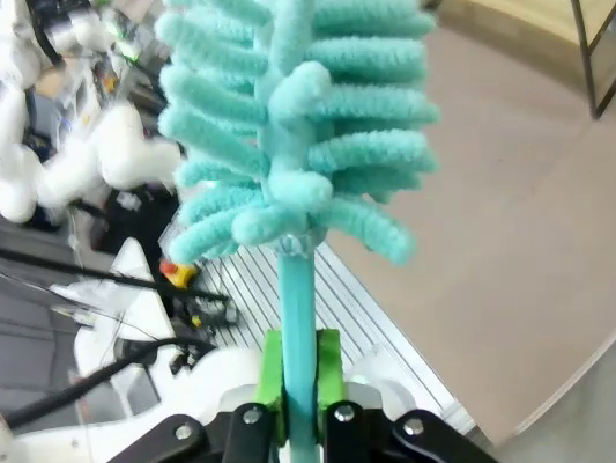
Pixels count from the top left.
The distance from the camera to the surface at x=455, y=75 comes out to 65.5 cm.
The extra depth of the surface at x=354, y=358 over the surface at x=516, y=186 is 26.6 cm.
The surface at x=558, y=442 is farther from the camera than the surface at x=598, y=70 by 55.8 cm.
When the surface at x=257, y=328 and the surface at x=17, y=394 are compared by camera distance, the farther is the surface at x=17, y=394.
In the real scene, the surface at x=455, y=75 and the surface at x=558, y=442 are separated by 115.3 cm, point to point.
